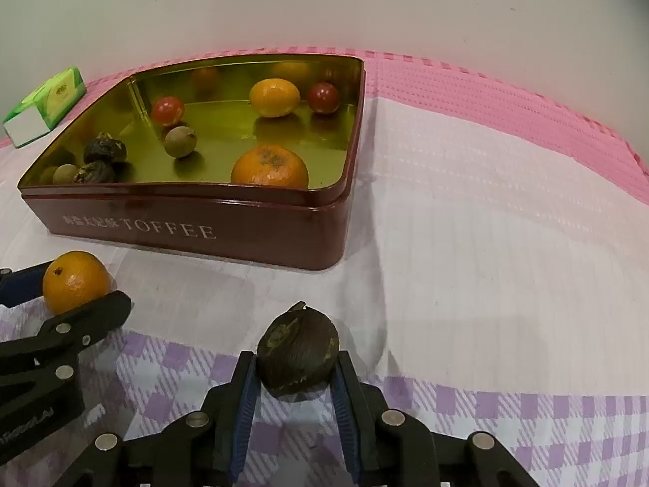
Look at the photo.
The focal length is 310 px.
Q1. Advising a photographer using on-camera flash on two matching objects: which risks being overexposed, the yellow fruit @ 274,98 or the dark wrinkled fruit @ 296,352?
A1. The dark wrinkled fruit

Q2. Rotate this image 180 degrees: would the dark wrinkled fruit @ 296,352 then appear lower than the yellow fruit @ 274,98?
A2. No

